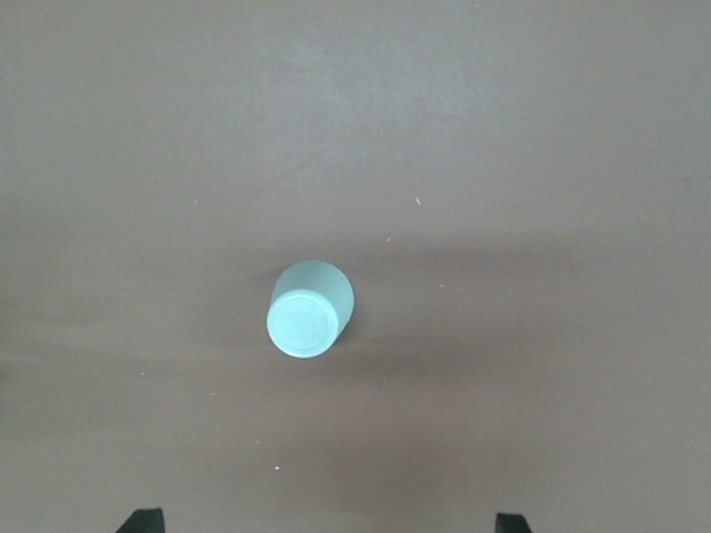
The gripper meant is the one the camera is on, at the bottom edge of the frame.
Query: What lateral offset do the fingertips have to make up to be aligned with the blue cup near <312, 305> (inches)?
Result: 1.3 left
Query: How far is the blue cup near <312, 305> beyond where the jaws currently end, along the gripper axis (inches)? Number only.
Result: 11.0
